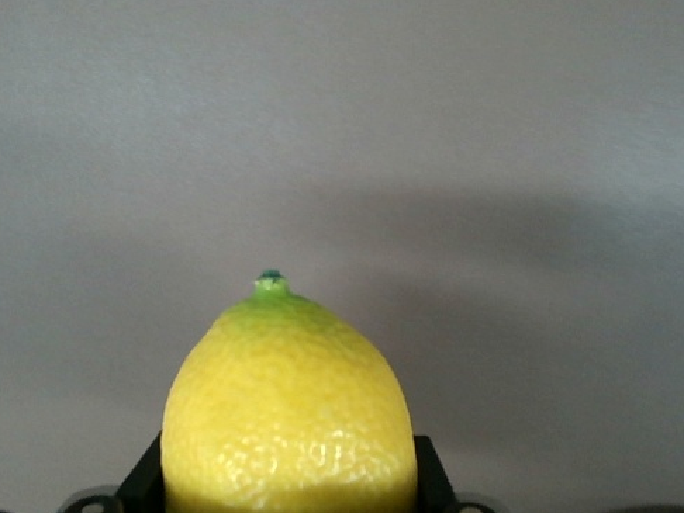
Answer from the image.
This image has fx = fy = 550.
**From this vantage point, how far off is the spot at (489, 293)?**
270 millimeters.

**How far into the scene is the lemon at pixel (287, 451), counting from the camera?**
Its depth is about 109 millimeters.

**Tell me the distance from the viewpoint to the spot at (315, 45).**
Its depth is about 253 millimeters.

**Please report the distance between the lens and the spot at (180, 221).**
That's 267 millimeters.

